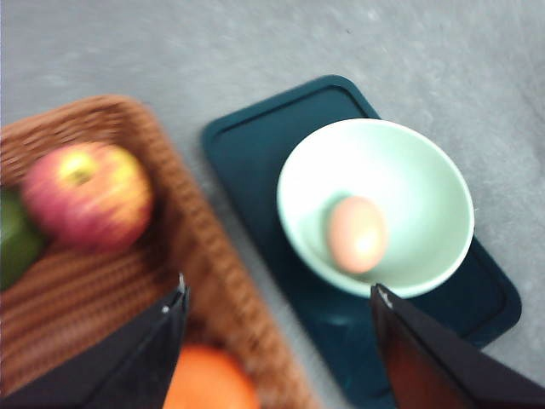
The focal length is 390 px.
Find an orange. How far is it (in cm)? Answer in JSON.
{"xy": [209, 379], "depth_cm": 20.7}
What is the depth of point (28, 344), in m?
0.26
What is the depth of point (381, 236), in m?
0.31
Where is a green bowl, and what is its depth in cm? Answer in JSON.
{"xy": [379, 161], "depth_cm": 32.7}
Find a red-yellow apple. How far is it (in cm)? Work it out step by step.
Location: (88, 191)
Endpoints: (87, 142), (87, 249)
Size in pixels = 249 - 142 = 107 px
Physical size ~ 6.9 cm
Distance from the camera = focal length * physical size / size in pixels = 390 * 6.9 / 107 = 25.1 cm
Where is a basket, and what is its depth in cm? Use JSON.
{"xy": [74, 297], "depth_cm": 27.3}
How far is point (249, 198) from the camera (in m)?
0.33
